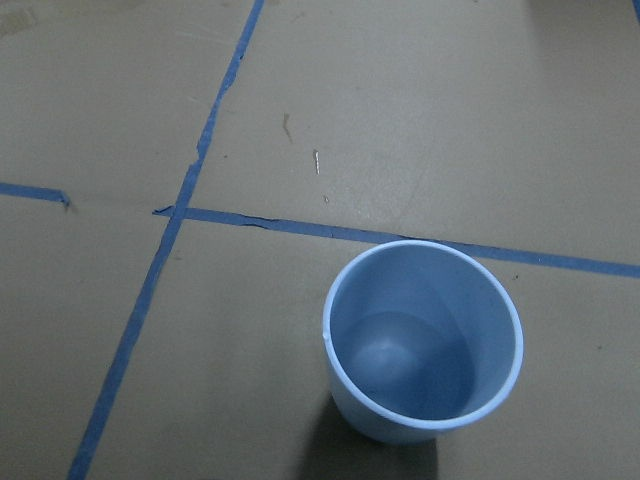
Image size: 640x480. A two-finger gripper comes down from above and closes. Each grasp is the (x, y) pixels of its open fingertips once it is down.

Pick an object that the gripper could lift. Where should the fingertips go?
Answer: [[319, 344], [459, 435]]

